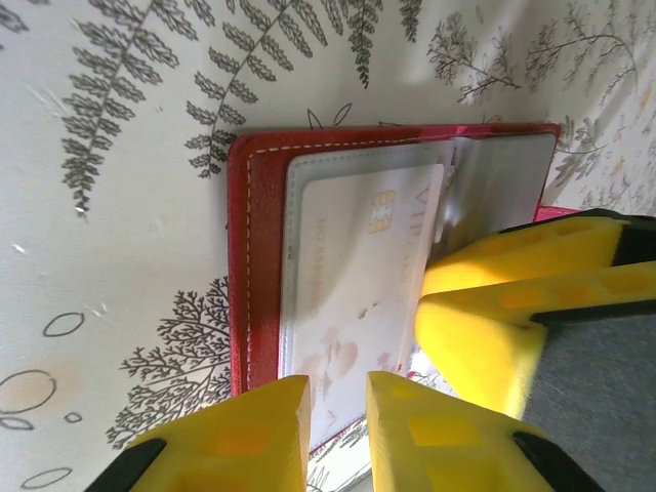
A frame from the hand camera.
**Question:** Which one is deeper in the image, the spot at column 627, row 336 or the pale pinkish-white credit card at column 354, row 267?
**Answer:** Depth comparison of the pale pinkish-white credit card at column 354, row 267 and the spot at column 627, row 336: the farther is the pale pinkish-white credit card at column 354, row 267.

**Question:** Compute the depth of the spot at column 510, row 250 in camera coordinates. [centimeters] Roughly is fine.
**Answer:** Looking through the camera, the spot at column 510, row 250 is about 13 centimeters away.

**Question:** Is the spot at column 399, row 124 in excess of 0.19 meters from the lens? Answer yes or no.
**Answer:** No.

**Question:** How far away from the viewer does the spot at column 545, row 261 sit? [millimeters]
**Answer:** The spot at column 545, row 261 lies at roughly 125 millimeters from the camera.

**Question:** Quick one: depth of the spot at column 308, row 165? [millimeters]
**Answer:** From the viewpoint of this photo, the spot at column 308, row 165 is 86 millimeters away.

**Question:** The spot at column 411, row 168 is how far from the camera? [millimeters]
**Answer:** The distance between the lens and the spot at column 411, row 168 is 110 millimeters.

